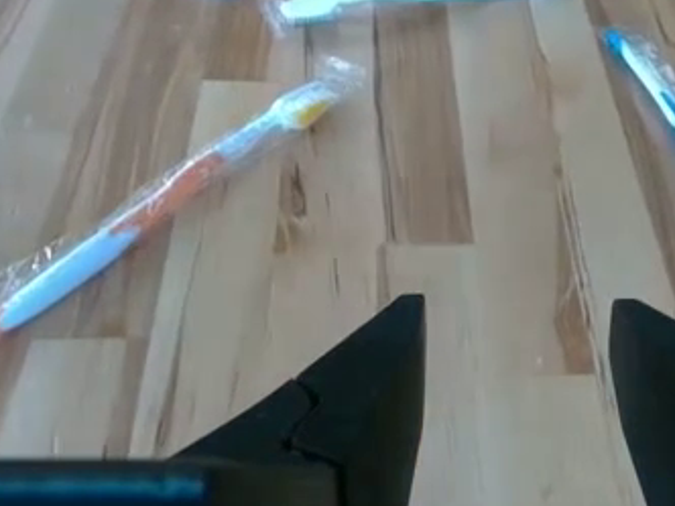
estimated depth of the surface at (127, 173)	322 millimeters
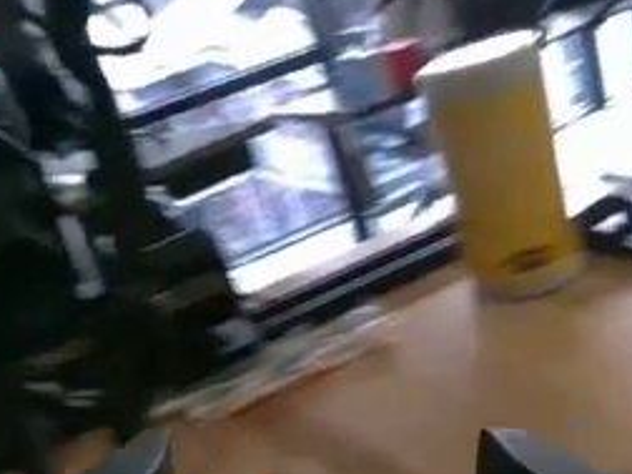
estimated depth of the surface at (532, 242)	728 millimeters
